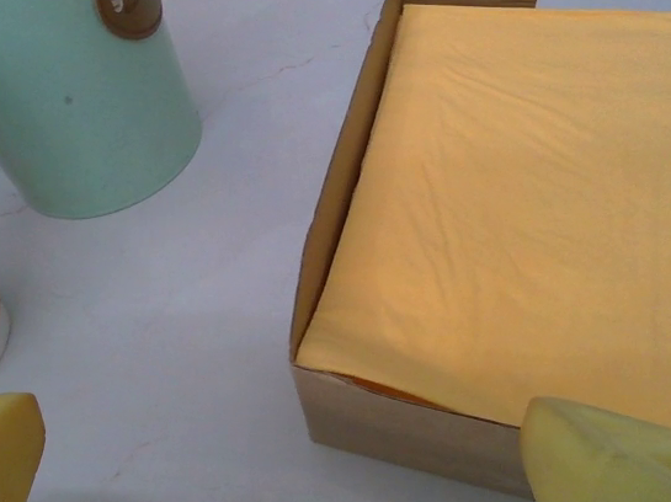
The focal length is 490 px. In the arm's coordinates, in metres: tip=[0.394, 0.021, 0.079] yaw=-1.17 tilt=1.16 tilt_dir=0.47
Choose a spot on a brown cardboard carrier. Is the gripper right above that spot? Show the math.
Brown cardboard carrier: pixel (355, 418)
Where the gripper would land: (311, 498)
Offset right in the image ≈ 0.014 m
Offset up in the image ≈ 0.012 m
Image right, in the arm's axes = (cos(yaw), sin(yaw)) = (cos(-1.17), sin(-1.17)) = (0.390, -0.921)
Image up, in the arm's axes = (-sin(yaw), cos(yaw)) = (0.921, 0.390)
Move = offset right × image right + offset up × image up = 0.014 × (0.390, -0.921) + 0.012 × (0.921, 0.390) = (0.017, -0.008) m
New position = tip + move = (0.394, 0.021) + (0.017, -0.008) = (0.411, 0.013) m
Length of the move = √(0.017² + (-0.008)²) = 0.019 m
Lined up (within 0.02 m)? 0.019 < 0.02, so yes
